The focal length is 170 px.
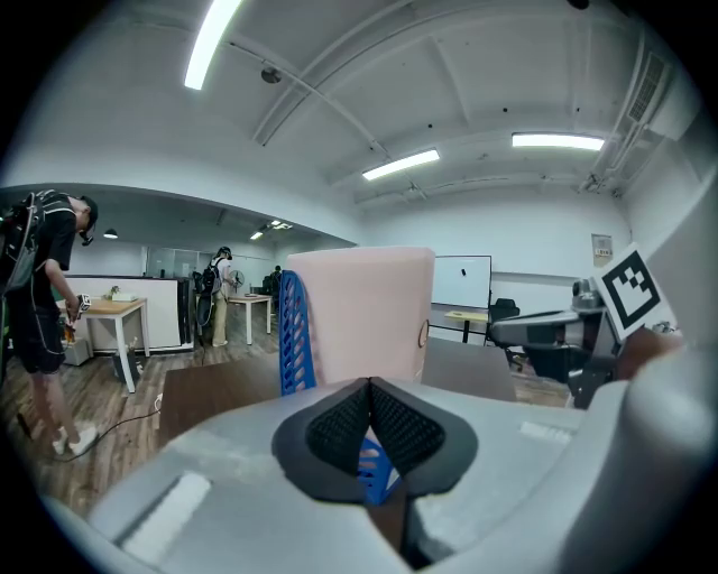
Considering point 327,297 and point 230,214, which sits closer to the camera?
point 327,297

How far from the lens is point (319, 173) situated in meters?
3.009

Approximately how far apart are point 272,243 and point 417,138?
559.7 centimetres

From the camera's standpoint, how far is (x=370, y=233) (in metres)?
4.016

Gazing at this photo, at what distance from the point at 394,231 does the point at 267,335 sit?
3369mm

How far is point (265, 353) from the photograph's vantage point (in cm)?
207.9

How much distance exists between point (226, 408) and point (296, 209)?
319.8 cm

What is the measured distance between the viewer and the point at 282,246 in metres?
6.102

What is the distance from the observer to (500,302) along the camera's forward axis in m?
2.393

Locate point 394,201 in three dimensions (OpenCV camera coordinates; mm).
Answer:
(670, -2103, 3561)

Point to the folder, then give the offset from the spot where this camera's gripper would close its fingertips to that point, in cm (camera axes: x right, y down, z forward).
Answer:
[365, 314], offset (-0.8, -3.1, 6.3)

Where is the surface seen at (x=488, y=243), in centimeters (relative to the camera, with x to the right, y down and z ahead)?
(217.1, -86.7, 253.1)

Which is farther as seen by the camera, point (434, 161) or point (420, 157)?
point (434, 161)

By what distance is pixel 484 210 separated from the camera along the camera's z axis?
2528mm

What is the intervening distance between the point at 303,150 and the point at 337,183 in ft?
3.010

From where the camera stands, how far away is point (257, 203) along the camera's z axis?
221.1 cm

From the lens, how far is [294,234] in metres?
5.792

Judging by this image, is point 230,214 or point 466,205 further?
point 230,214
